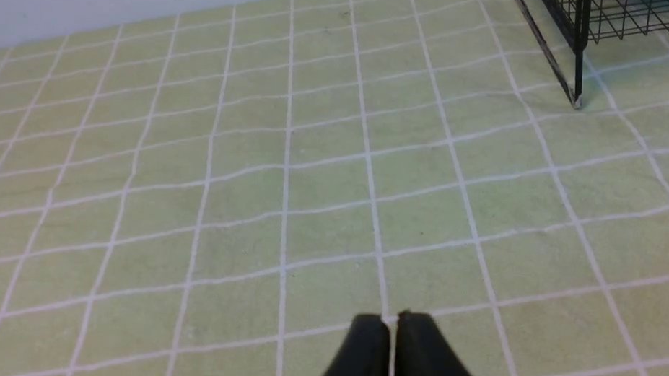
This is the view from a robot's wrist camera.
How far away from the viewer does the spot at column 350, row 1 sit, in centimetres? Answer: 52.5 cm, roughly.
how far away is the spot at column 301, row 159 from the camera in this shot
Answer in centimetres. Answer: It's roughly 38.3 cm from the lens.
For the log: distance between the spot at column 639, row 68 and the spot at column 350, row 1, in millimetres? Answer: Roughly 232 mm in a straight line.
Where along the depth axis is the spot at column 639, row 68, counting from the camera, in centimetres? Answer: Its depth is about 39.0 cm.
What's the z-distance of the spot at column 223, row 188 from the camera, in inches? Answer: Close to 14.8 in.
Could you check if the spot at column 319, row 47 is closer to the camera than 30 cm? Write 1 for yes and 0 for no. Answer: 0
